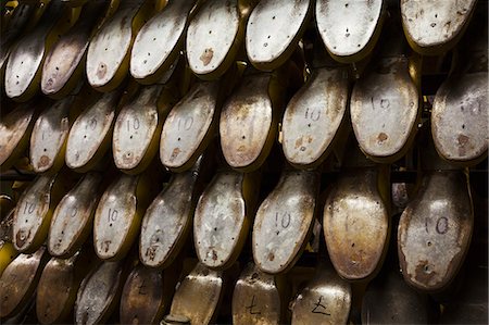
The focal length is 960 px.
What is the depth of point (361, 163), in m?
1.305
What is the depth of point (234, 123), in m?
1.360
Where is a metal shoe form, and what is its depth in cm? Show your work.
Pixel: (436, 226)
Endpoints: (426, 290), (431, 142)
Size in pixels = sqrt((431 - 426)^2 + (290 - 142)^2) = 148 px
Actual size: about 18.5 cm
Distance from the camera = focal length * actual size / size in pixels = 960 * 18.5 / 148 = 120.0 cm
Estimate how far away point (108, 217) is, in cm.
144.4
